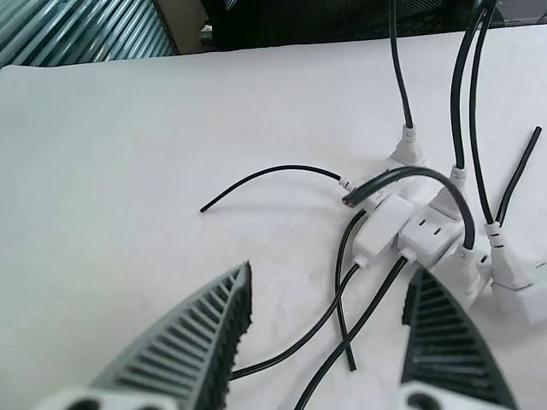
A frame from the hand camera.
Hey, how wide's the white plug at x=380, y=226? A rough figure will do.
2 centimetres.
If you measured the white plug at x=380, y=226 with a tape, what would you get along its longest side? A rough figure will do.
5 centimetres.
